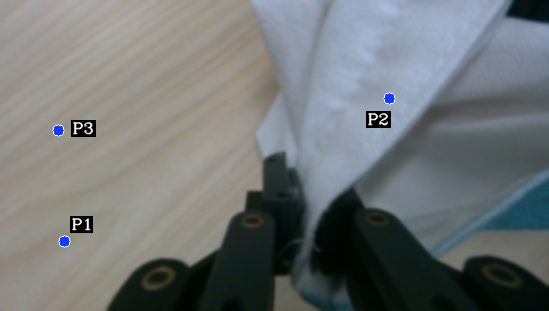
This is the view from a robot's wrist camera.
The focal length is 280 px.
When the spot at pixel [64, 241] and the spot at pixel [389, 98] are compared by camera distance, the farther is the spot at pixel [64, 241].
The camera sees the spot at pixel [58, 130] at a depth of 133 millimetres.
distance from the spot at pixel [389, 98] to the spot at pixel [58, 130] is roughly 146 millimetres
